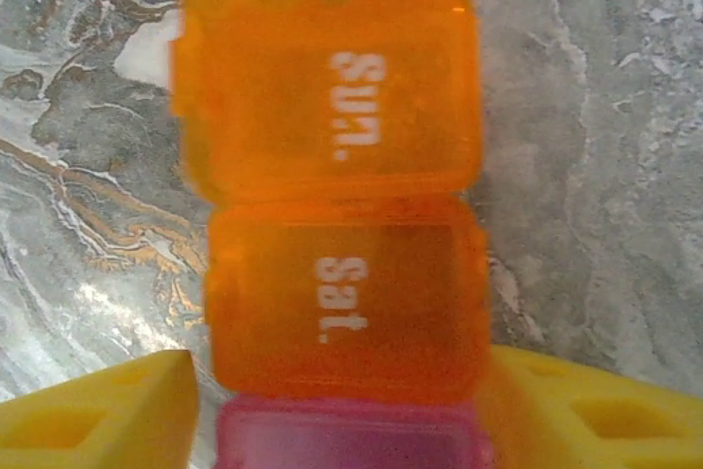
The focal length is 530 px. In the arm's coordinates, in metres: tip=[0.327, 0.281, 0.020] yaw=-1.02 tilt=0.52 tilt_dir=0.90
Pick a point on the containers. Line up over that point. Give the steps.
Containers: at (336, 239)
Going straight down, the gripper lands at: (337, 371)
Offset right in the picture: about 0.005 m
Offset up in the picture: about 0.025 m
Picture right, in the arm's axes = (cos(yaw), sin(yaw)) = (cos(-1.02), sin(-1.02)) = (0.523, -0.852)
Picture up, in the arm's axes = (-sin(yaw), cos(yaw)) = (0.852, 0.523)
Move = offset right * picture right + offset up * picture up = 0.005 * (0.523, -0.852) + 0.025 * (0.852, 0.523) = (0.024, 0.009) m
Goal = tip + move = (0.327, 0.281) + (0.024, 0.009) = (0.351, 0.290) m
Distance to move = sqrt(0.024^2 + 0.009^2) = 0.026 m
Already lined up (within 0.02 m)? 0.026 >= 0.02, so no
